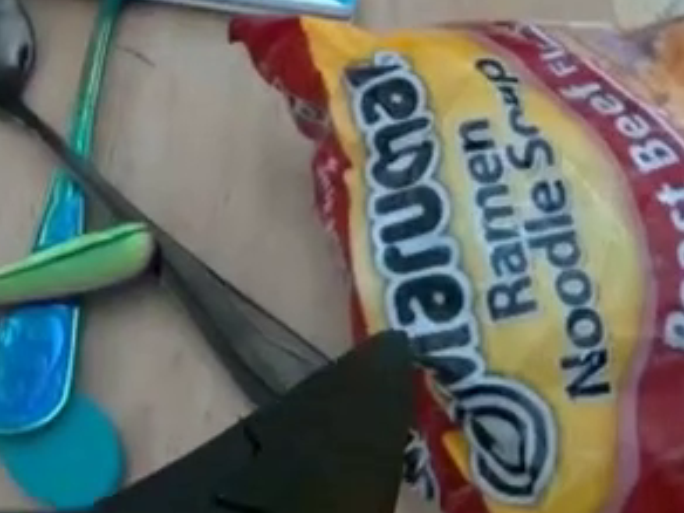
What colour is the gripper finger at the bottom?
Black
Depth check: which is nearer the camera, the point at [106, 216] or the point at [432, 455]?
point at [432, 455]
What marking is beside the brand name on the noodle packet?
A swirl-like oval logo
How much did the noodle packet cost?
Can't tell from the photo
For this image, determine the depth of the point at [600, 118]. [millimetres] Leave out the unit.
132
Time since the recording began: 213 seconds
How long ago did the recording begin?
213 seconds ago
